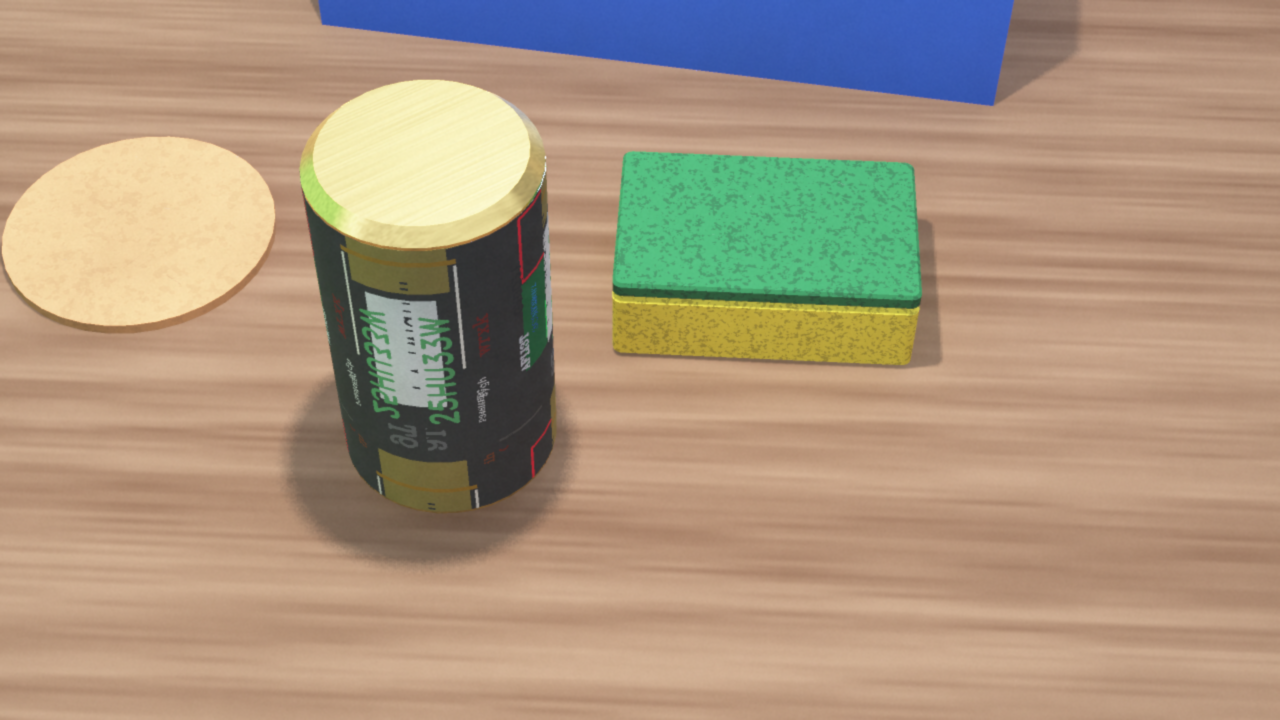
1. Please estimate how far the can seen at 436,290 lies from the sponge seen at 766,258. A rough figure will do.
Approximately 6 in
2. Judging by depth only, is the coaster seen at 139,235 nearer to the viewer than the can seen at 436,290? (Y/N)
N
3. The sponge seen at 766,258 — depth? A rough figure will do.
Approximately 24 in
